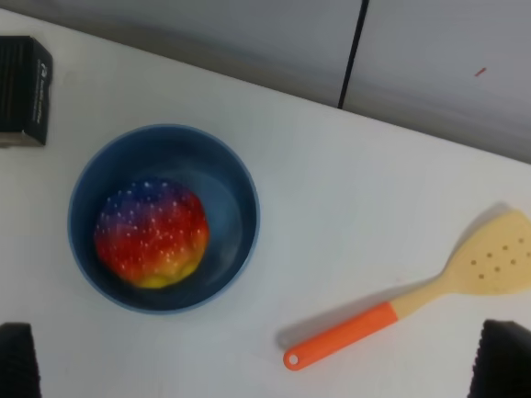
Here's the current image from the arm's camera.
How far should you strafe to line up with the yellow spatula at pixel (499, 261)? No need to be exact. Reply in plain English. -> For the yellow spatula at pixel (499, 261): 159 millimeters to the right.
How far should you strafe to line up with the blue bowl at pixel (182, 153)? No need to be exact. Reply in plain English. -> For the blue bowl at pixel (182, 153): 46 millimeters to the left.
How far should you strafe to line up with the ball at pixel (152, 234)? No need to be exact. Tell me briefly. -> For the ball at pixel (152, 234): 62 millimeters to the left.
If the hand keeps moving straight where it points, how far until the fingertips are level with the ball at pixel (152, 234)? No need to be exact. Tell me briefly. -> Close to 211 millimeters.
